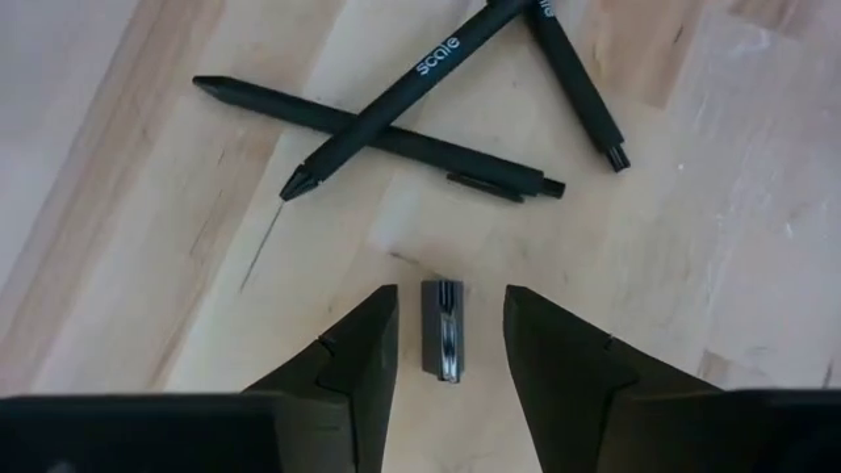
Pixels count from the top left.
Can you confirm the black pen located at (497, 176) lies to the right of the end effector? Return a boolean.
true
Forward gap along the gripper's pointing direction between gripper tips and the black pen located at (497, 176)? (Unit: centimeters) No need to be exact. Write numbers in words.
six centimetres
